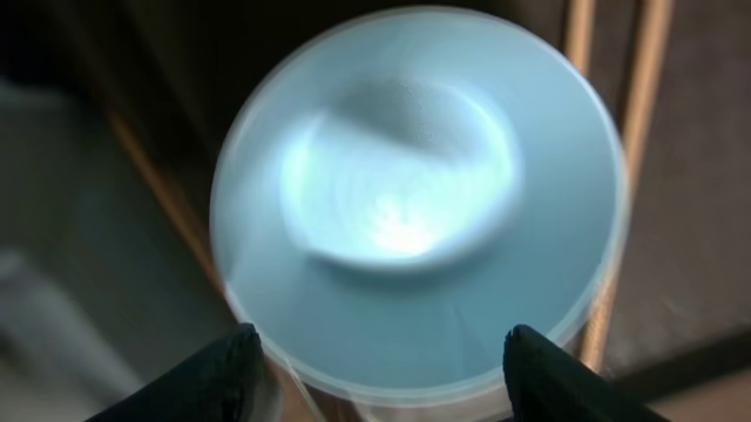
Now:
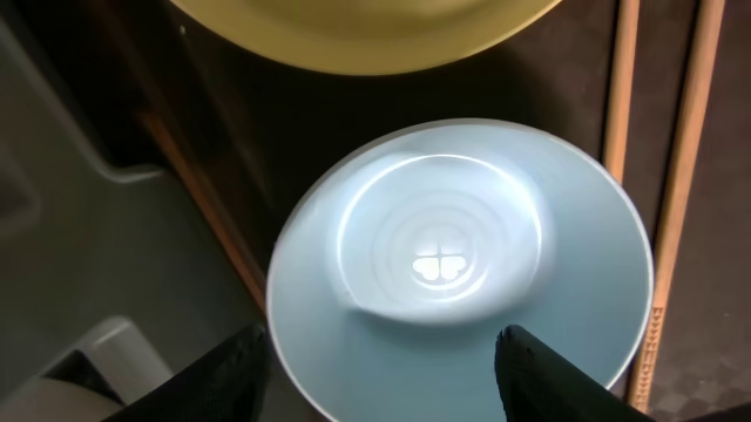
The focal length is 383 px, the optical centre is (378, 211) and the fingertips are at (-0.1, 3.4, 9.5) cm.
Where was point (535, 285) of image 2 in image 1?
[505, 220]
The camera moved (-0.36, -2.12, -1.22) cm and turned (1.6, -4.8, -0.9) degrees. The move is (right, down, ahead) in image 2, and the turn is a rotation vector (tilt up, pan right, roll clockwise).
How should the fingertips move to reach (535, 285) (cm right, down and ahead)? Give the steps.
In image 1: (505, 220)
Lens distortion: small
Corrected for the turn = (505, 220) rotated by (-1.6, 4.8, 0.9) degrees = (542, 233)
Disparity in y = 233 - 285 = -52 px
Pixels from centre = 233 - 211 = 22 px
Depth = (focal length * move down - pixels from centre * move ahead) / disparity = (383 * (-2.12) - 22 * (-1.22)) / (-52) = (-811.96 - (-26.84)) / (-52) = -785.12 / (-52) = 15.1 cm
Right of the camera = (x - centre x) * depth / focal length = (535 - 378) * 15.1 / 383 = 6.2 cm
Down from the camera = (y - centre y) * depth / focal length = (285 - 211) * 15.1 / 383 = 2.9 cm
Offset = (right, down, depth) - fingertips = (6.2, 2.9, 15.1) - (-0.1, 3.4, 9.5) = (6.3, -0.5, 5.6) cm
Between the fingers? no
